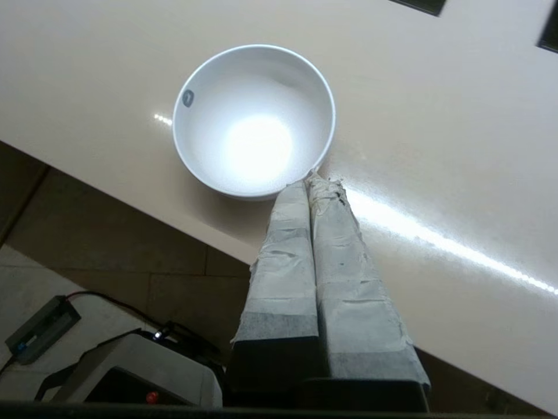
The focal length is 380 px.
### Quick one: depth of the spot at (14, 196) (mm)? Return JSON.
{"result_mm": 1276}

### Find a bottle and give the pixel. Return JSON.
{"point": null}

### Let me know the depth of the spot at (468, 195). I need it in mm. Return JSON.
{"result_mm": 312}

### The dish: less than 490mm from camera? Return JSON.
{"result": true}

